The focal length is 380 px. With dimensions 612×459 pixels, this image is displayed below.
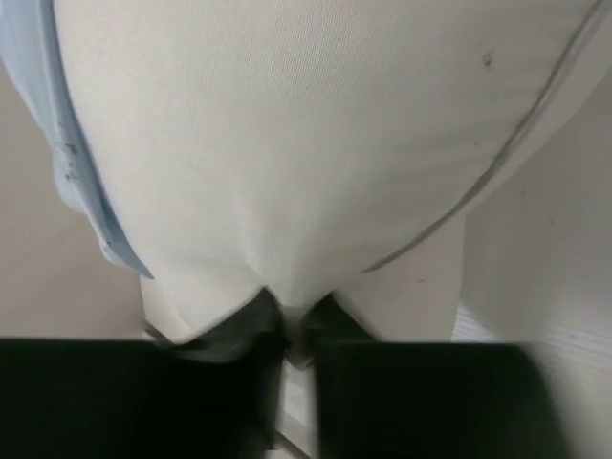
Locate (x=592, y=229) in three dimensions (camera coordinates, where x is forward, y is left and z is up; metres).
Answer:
(0.205, -0.154, -0.001)

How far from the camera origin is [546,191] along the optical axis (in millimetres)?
219

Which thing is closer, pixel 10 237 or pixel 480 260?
pixel 480 260

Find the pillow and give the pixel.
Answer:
(306,134)

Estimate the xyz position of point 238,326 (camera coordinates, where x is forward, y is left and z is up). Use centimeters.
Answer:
(8.6, 1.7, -2.3)

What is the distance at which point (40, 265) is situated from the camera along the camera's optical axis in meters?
0.725

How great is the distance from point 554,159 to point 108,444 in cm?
24.7

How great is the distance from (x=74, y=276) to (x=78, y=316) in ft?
0.280

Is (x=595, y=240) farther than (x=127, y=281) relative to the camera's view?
No

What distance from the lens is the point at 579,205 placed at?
0.208m

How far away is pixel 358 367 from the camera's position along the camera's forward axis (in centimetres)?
3.2

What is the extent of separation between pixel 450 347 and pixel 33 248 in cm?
87.8

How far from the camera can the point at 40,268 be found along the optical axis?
726 mm

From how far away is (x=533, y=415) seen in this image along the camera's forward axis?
1.21 inches

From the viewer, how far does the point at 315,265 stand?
0.113 meters

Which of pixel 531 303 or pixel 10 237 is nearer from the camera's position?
pixel 531 303

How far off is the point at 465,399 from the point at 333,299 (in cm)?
7.5

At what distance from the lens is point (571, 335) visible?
0.726 ft
